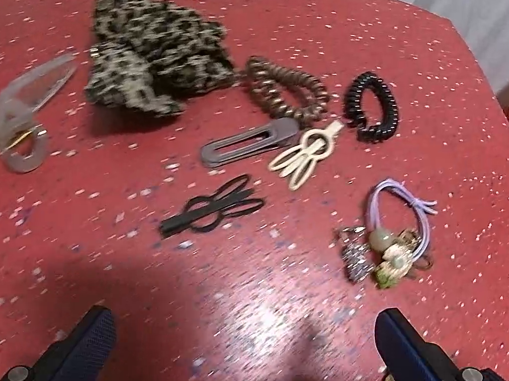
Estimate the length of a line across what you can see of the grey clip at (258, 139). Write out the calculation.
Real size: about 5.8 cm
Edge pixels: (201, 157), (299, 127)
Apparent size = sqrt((299 - 201)^2 + (157 - 127)^2) = 102 px
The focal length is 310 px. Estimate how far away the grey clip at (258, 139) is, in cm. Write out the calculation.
Distance = focal length * real size / apparent size = 310 * 5.8 / 102 = 17.6 cm
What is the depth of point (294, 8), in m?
0.234
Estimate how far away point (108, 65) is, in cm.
13.6
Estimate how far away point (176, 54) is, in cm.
14.5
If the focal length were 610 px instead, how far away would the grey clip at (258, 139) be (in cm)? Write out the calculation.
Distance = focal length * real size / apparent size = 610 * 5.8 / 102 = 34.7 cm
